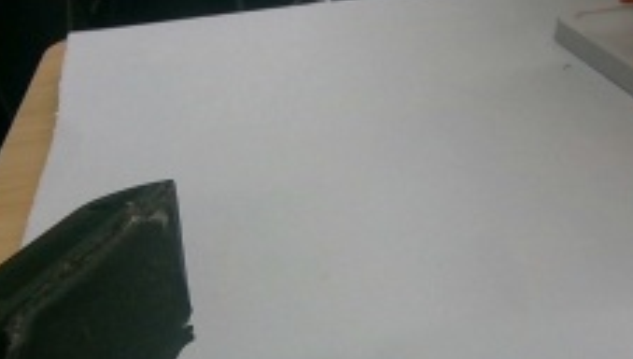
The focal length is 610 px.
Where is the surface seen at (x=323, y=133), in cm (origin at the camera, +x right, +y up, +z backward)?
(0.4, 1.9, -26.0)

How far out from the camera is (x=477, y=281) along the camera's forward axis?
0.177m

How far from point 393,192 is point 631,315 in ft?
0.303

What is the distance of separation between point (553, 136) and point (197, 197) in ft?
0.463

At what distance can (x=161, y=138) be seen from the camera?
10.74 inches

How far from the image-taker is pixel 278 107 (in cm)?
28.4

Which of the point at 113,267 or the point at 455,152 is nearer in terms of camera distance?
the point at 113,267

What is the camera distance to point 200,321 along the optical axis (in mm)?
181

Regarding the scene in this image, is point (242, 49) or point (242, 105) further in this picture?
point (242, 49)

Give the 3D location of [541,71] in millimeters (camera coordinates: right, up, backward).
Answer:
(111, 53, -286)

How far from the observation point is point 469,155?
0.233 metres

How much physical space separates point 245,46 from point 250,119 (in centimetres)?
8.6

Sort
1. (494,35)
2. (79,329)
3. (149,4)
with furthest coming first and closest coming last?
1. (149,4)
2. (494,35)
3. (79,329)

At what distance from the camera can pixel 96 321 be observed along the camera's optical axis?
7.5 cm

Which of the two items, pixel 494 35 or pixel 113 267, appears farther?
pixel 494 35

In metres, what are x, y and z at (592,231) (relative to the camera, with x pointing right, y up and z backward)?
(0.090, -0.017, -0.187)

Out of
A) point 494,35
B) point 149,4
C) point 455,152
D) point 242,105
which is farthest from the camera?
point 149,4

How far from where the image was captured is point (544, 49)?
0.308 meters

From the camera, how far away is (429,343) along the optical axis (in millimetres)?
161

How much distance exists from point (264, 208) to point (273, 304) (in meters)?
0.048

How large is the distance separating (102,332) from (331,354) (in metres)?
0.096

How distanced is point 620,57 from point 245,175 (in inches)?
7.02

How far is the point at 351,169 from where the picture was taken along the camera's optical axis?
0.770ft
